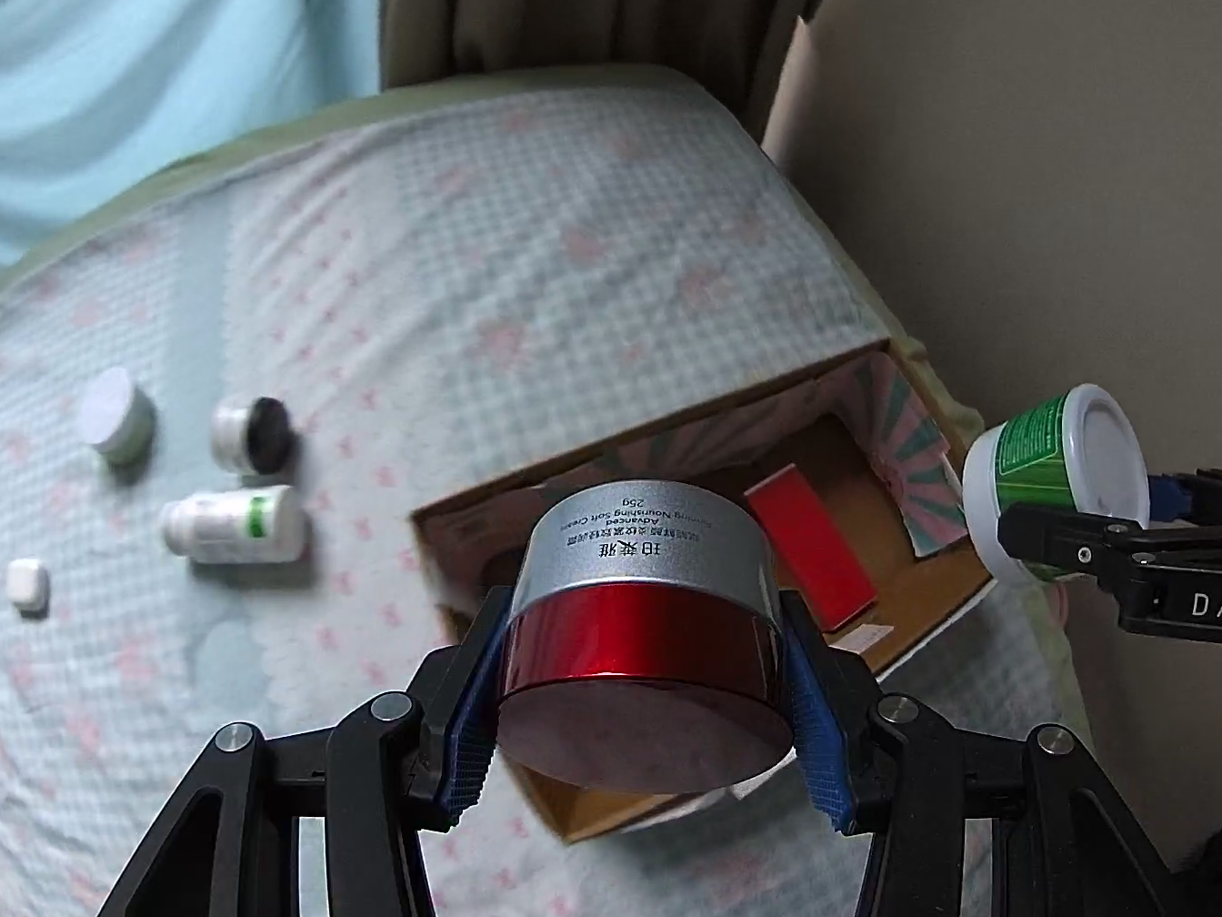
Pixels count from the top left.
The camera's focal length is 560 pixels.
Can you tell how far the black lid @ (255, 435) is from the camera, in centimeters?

I'd estimate 31.0 cm.

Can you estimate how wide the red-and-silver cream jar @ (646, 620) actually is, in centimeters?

Approximately 4.9 cm.

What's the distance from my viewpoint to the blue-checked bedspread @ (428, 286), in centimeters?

About 42.3 cm.

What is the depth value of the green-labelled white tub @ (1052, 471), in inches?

Close to 5.4 in.

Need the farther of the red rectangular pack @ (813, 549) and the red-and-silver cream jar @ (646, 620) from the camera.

I think the red rectangular pack.

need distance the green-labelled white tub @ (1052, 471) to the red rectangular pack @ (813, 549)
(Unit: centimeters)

It's about 21.3 cm.

